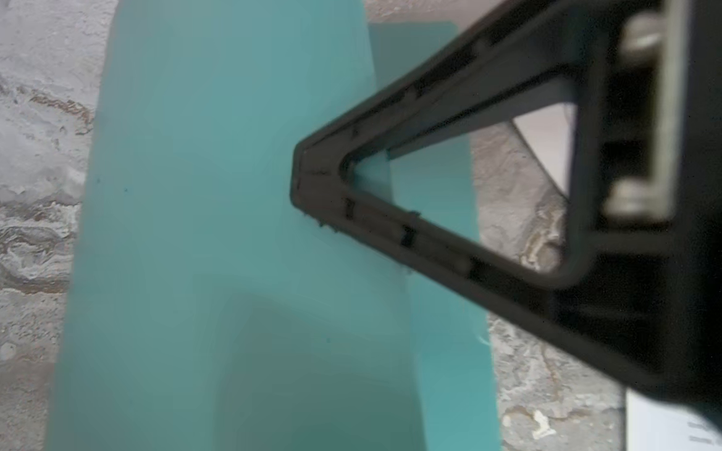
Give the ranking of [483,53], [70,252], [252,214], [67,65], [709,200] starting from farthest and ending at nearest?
[67,65], [70,252], [252,214], [483,53], [709,200]

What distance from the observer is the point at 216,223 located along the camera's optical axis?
0.129 meters

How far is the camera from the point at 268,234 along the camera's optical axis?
0.118 m

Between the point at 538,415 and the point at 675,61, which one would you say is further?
the point at 538,415

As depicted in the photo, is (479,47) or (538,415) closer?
(479,47)

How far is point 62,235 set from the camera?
0.257m

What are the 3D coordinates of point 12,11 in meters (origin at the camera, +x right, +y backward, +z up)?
(-0.277, -0.317, 0.159)

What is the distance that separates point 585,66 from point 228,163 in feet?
0.324

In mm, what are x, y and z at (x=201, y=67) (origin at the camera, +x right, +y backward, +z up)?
(-57, -147, 52)

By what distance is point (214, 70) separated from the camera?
14.3 centimetres

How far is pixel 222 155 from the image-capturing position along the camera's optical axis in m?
0.134

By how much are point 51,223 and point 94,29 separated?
0.149m

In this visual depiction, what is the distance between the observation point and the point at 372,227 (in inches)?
3.59

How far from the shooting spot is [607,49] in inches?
2.71

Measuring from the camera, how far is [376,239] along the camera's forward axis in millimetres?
88

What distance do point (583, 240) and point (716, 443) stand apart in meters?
0.253

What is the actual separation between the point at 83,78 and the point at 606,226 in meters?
0.349

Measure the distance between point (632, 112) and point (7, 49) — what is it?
0.408m

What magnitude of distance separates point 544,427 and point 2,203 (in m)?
0.367

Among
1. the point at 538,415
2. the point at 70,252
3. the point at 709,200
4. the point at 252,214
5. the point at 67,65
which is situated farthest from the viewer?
the point at 67,65

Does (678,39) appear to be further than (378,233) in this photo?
No

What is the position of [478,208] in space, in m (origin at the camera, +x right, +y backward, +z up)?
(0.072, -0.272, 0.008)

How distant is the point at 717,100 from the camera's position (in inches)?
2.16
